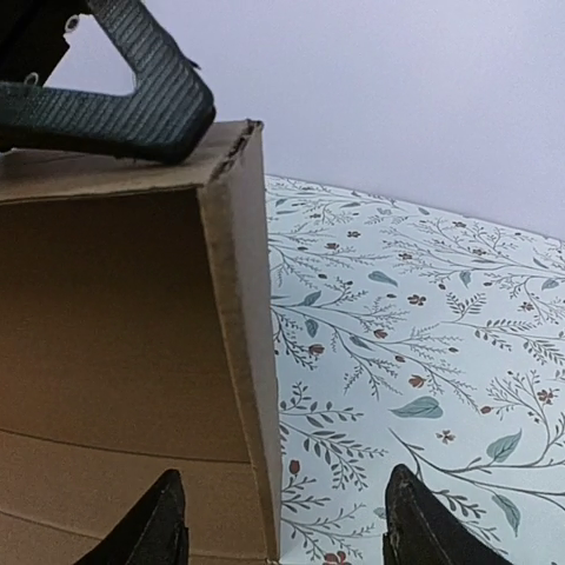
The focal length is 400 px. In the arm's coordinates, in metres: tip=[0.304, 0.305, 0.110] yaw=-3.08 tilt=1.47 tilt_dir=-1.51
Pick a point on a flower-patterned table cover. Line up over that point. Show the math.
Flower-patterned table cover: at (472, 352)
Spot straight below the gripper: below the image
Gap right in the image ≈ 0.140 m
Gap up in the image ≈ 0.156 m
Image right, in the arm's axes = (cos(yaw), sin(yaw)) = (cos(-3.08), sin(-3.08)) = (-0.998, -0.062)
Image up, in the arm's axes = (-sin(yaw), cos(yaw)) = (0.062, -0.998)
Move = gap right × image right + gap up × image up = 0.140 × (-0.998, -0.062) + 0.156 × (0.062, -0.998) = (-0.130, -0.164) m
Goal = tip + move = (0.304, 0.305) + (-0.130, -0.164) = (0.174, 0.141) m
Distance to move = √((-0.130)² + (-0.164)²) = 0.209 m
Lined up to begin with (within 0.02 m)? 0.209 ≥ 0.02, so no
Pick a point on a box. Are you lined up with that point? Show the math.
Box: at (87, 332)
Spot straight below the gripper: below the image
Gap right in the image ≈ -0.087 m
Gap up in the image ≈ 0.079 m
Image right, in the arm's axes = (cos(yaw), sin(yaw)) = (cos(-3.08), sin(-3.08)) = (-0.998, -0.062)
Image up, in the arm's axes = (-sin(yaw), cos(yaw)) = (0.062, -0.998)
Move = gap right × image right + gap up × image up = -0.087 × (-0.998, -0.062) + 0.079 × (0.062, -0.998) = (0.092, -0.073) m
Goal = tip + move = (0.304, 0.305) + (0.092, -0.073) = (0.396, 0.232) m
Distance to move = √(0.092² + (-0.073)²) = 0.117 m
Lined up (within 0.02 m)? 0.117 ≥ 0.02, so no
